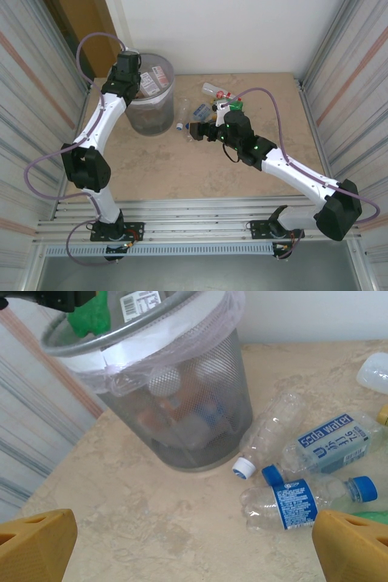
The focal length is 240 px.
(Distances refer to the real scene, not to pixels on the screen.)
point (334,311) to point (352,398) straight line: 20.6 centimeters
line length point (81,492) to point (316,305): 63.9 centimeters
how much farther point (316,305) is than point (352,398): 8.6 centimeters
